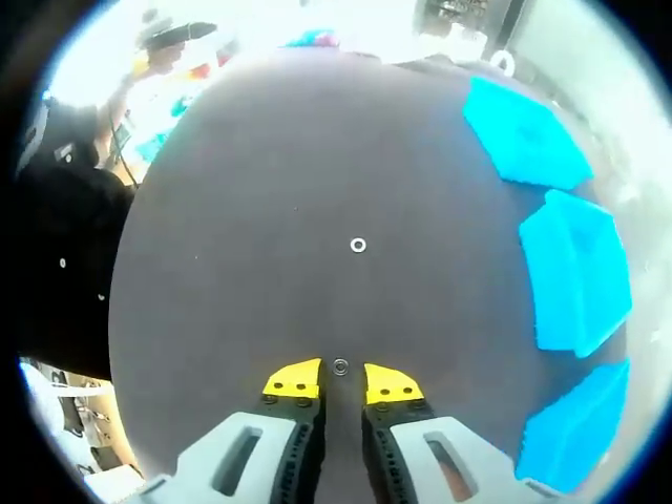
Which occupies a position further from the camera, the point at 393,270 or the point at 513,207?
the point at 513,207

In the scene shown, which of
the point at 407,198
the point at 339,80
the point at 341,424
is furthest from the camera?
the point at 339,80

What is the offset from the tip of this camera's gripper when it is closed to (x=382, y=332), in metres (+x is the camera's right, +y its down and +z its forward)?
(0.010, -0.011, 0.001)

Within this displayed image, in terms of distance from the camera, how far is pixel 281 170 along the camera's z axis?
16.3 centimetres

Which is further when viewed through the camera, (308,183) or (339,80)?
(339,80)

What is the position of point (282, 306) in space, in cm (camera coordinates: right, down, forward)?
(-4.0, 2.9, 13.2)

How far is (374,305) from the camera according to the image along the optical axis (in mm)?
134

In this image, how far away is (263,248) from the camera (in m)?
0.143

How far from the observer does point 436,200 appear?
159mm

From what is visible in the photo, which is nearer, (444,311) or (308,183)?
(444,311)

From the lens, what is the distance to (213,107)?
0.656 feet

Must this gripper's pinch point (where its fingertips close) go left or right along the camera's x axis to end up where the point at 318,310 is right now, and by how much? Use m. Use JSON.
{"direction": "left", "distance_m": 0.029}

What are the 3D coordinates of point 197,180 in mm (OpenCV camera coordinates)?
(-138, -73, 161)

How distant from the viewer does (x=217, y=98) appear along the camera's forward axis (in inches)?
8.19

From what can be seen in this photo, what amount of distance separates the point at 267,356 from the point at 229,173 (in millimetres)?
150

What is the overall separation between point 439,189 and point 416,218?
1.47 inches

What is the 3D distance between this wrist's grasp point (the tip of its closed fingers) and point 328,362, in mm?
25

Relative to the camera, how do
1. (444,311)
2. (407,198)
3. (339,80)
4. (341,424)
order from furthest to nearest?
(339,80)
(407,198)
(444,311)
(341,424)

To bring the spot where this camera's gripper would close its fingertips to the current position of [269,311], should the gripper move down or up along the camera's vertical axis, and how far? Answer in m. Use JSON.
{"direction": "up", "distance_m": 0.022}

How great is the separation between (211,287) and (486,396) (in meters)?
0.211

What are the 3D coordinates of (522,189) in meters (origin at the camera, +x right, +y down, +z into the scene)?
(0.181, -0.072, 0.170)

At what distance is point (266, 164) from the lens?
166mm

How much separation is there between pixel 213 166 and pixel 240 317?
14.1 cm

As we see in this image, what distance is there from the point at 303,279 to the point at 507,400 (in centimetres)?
18.0

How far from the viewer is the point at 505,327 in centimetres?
13.0

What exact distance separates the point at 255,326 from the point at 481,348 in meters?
0.152

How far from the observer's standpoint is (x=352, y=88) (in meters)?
0.206
